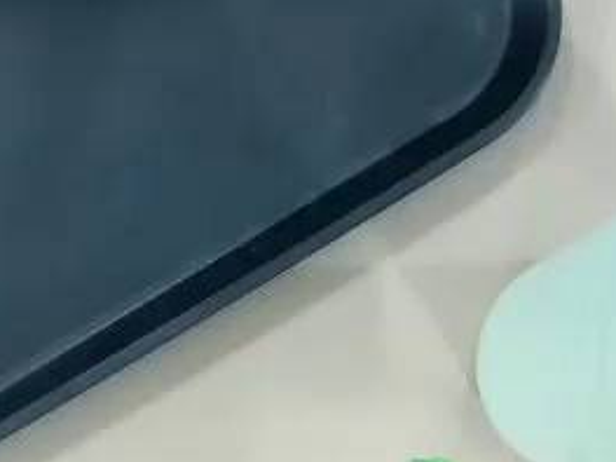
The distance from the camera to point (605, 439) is 14.3 cm.
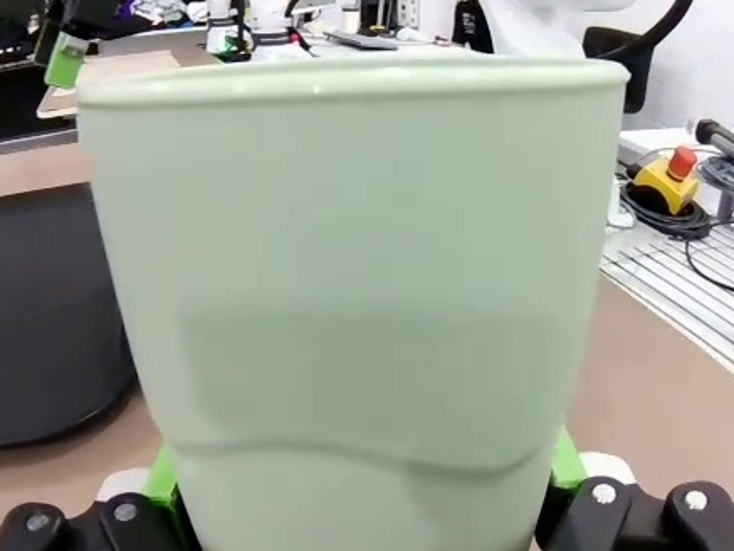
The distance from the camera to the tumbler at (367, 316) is 6.7 cm.
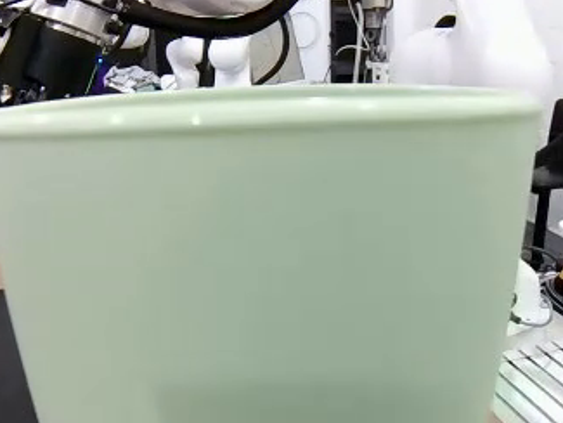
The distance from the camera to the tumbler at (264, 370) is 6.6 cm.
